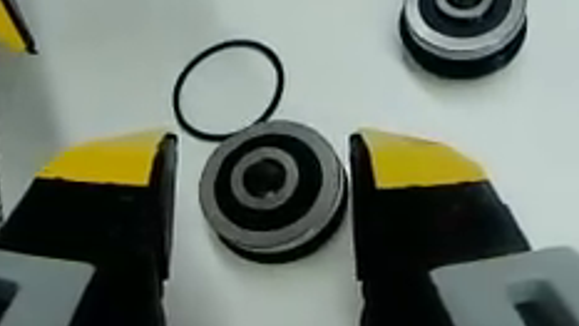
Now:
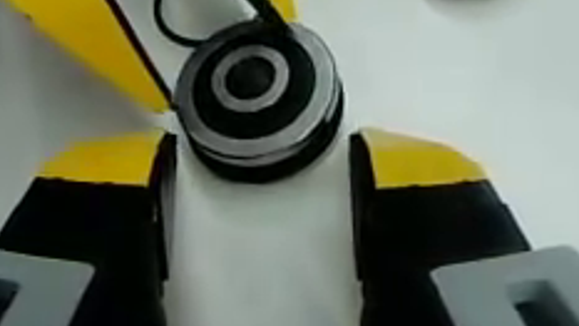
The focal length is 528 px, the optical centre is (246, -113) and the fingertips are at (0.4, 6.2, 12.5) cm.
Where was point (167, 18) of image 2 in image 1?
[186, 113]
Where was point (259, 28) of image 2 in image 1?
[272, 132]
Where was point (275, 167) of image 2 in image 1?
[287, 252]
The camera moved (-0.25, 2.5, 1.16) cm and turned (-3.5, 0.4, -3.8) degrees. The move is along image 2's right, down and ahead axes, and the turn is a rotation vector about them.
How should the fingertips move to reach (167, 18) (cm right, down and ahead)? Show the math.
Match in image 1: (186, 113)
Lens distortion: too large to triangulate
Depth ≈ 17.0 cm
Right of the camera = (x − centre x) × depth ÷ focal length = (167 − 246) × 17.0 ÷ 528 = -2.5 cm
Down from the camera = (y − centre y) × depth ÷ focal length = (18 − (-113)) × 17.0 ÷ 528 = 4.2 cm
Offset = (right, down, depth) − fingertips = (-2.5, 4.2, 17.0) − (0.4, 6.2, 12.5) = (-2.9, -2.0, 4.5) cm
Is that point where the fingertips would close? no
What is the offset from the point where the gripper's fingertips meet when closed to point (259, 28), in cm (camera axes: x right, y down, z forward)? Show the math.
Match in image 1: (272, 132)
Lens distortion: too large to triangulate
Depth ≈ 13.3 cm
Right of the camera = (x − centre x) × depth ÷ focal length = (259 − 246) × 13.3 ÷ 528 = 0.3 cm
Down from the camera = (y − centre y) × depth ÷ focal length = (28 − (-113)) × 13.3 ÷ 528 = 3.6 cm
Offset = (right, down, depth) − fingertips = (0.3, 3.6, 13.3) − (0.4, 6.2, 12.5) = (-0.1, -2.6, 0.8) cm
Is that point where the fingertips would close? no
